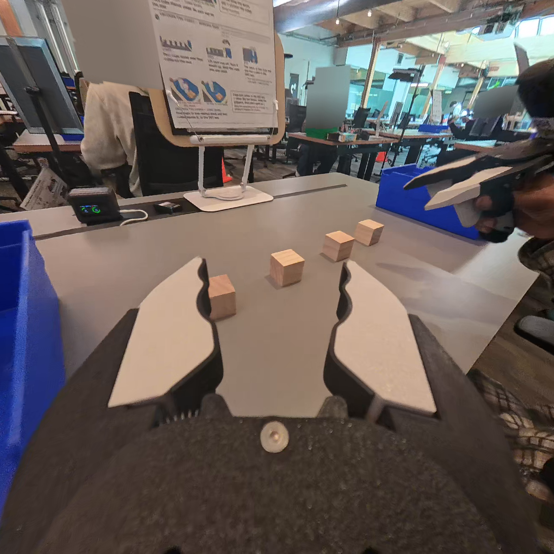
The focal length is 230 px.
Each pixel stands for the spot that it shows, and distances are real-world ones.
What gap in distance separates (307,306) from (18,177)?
2.135 m

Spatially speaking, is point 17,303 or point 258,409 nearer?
point 258,409

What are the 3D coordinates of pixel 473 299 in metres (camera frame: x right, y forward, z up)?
(0.308, 0.365, -0.035)

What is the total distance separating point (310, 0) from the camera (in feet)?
15.287

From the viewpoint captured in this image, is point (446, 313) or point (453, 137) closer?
point (446, 313)

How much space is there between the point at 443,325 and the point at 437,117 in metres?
4.949

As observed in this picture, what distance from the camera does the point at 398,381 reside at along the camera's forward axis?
0.065 m

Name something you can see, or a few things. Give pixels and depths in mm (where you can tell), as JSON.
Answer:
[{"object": "cable", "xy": [130, 211]}, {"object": "grey table", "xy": [269, 344], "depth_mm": 271}, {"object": "seated person", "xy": [108, 135], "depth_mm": 1036}]

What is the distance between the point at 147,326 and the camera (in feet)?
0.260

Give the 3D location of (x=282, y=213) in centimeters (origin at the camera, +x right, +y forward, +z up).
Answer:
(1.5, 60.4, 16.4)

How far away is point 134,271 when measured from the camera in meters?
0.368

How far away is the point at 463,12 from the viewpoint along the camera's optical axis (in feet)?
15.605

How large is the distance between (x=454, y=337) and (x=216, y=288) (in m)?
0.308

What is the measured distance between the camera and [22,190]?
4.936 ft

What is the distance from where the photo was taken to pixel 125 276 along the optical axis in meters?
0.356

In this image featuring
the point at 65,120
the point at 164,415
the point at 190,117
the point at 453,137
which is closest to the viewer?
the point at 164,415

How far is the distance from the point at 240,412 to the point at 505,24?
7986 millimetres

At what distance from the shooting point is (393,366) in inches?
2.70
